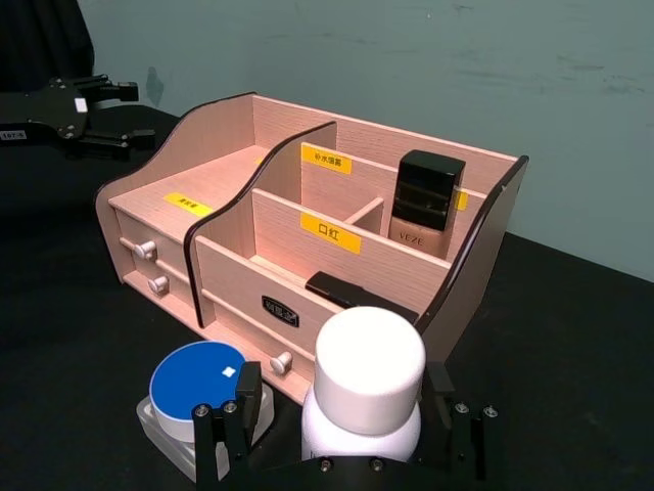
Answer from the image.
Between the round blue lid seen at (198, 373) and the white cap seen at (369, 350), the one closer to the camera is the white cap.
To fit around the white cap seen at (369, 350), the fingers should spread 1.3 in.
